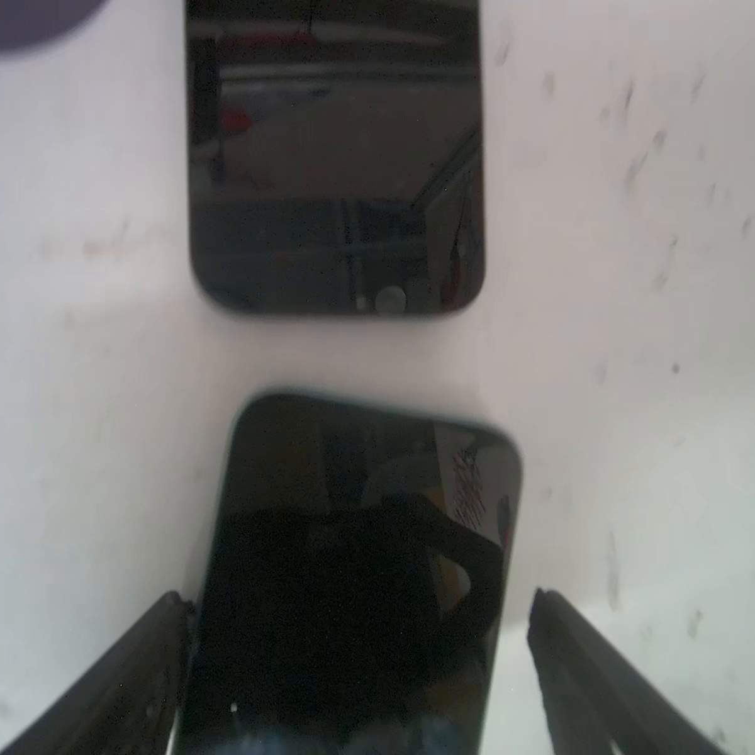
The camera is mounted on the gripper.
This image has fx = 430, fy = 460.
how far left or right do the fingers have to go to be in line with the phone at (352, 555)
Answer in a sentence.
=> The sideways correction needed to align the end effector with the phone at (352, 555) is 2 millimeters left.
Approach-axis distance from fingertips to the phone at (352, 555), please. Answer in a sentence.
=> The phone at (352, 555) lies ahead of the gripper tips, along the gripper axis, by 8 millimeters.
